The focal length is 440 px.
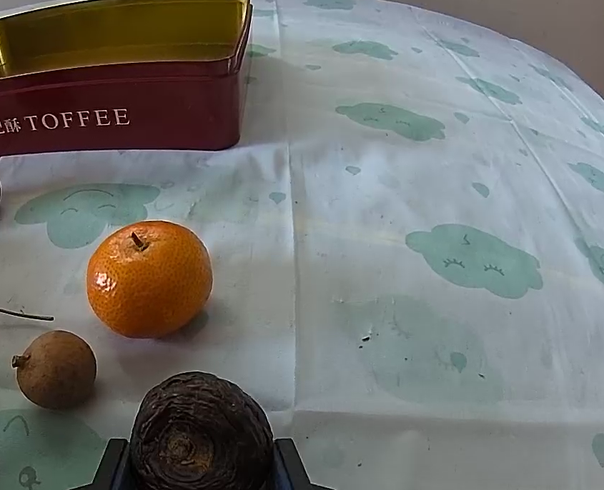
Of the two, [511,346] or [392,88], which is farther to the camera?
[392,88]

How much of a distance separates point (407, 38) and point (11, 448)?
493 mm

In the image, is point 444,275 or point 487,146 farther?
point 487,146

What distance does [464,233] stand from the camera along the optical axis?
208 millimetres

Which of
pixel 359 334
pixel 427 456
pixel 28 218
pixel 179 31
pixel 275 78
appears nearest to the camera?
pixel 427 456

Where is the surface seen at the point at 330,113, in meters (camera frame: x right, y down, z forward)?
(0.021, -0.084, 0.274)

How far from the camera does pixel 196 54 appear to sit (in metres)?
0.33

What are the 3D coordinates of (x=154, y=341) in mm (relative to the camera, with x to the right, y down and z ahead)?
(-50, 33, 142)

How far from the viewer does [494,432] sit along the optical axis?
0.14 meters

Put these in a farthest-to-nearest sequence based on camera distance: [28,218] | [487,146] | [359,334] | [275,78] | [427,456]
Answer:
[275,78] → [487,146] → [28,218] → [359,334] → [427,456]

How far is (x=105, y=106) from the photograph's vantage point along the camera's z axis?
0.20 meters

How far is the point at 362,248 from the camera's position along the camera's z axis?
188mm

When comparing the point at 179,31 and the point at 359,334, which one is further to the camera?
the point at 179,31

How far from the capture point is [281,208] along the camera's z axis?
199mm

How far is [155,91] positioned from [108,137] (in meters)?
0.04

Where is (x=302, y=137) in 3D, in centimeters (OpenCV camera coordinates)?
(0.2, -6.1, 24.7)

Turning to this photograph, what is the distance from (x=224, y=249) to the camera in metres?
0.18

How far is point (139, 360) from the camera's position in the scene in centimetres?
13.6

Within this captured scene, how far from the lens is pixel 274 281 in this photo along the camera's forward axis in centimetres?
16.8

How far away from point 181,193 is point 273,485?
0.456 ft

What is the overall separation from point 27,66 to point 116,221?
26.3cm

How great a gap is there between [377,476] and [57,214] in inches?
6.79
